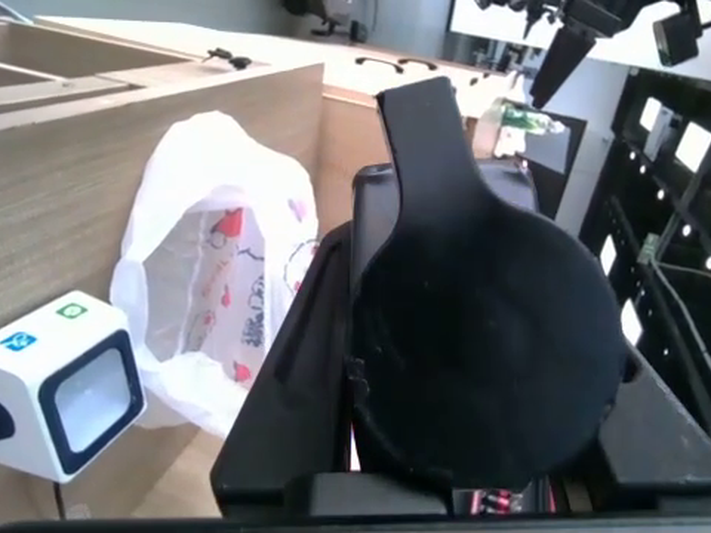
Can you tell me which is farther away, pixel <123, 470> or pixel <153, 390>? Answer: pixel <123, 470>
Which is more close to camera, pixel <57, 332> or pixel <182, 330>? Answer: pixel <57, 332>
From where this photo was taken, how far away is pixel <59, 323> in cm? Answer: 38.5 cm
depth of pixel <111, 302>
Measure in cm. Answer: 42.2 cm
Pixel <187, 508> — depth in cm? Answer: 61.5 cm
